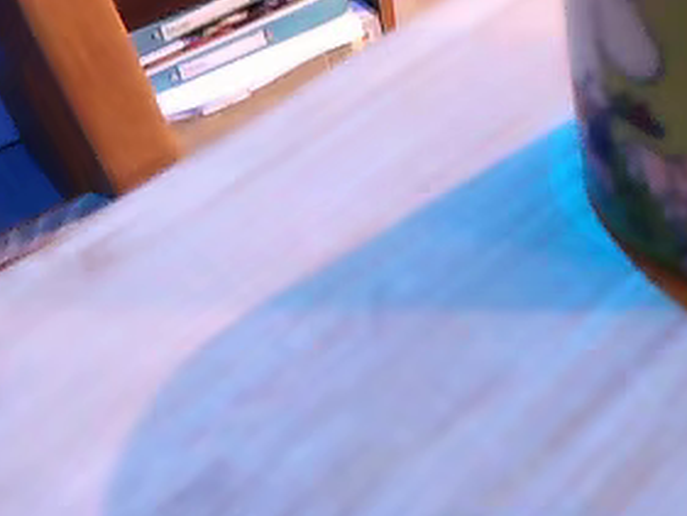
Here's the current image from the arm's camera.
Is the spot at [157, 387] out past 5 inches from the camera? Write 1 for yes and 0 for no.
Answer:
1
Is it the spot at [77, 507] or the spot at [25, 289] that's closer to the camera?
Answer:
the spot at [77, 507]
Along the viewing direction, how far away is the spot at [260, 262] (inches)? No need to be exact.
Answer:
~7 inches
